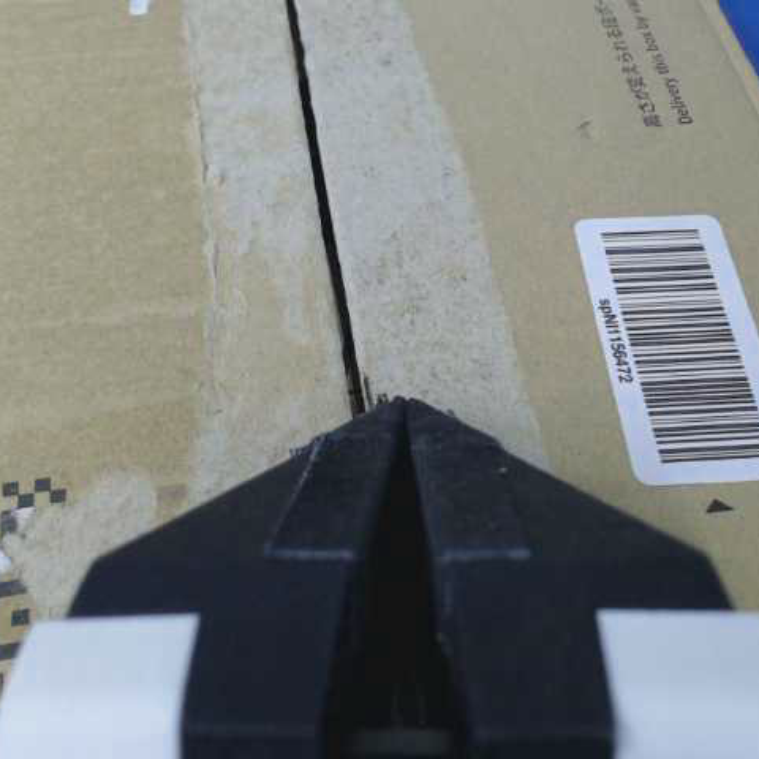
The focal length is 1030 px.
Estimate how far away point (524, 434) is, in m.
0.174
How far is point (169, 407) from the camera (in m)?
0.162
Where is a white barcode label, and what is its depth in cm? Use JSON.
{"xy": [685, 350], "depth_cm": 16.9}
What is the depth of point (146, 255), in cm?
17.9
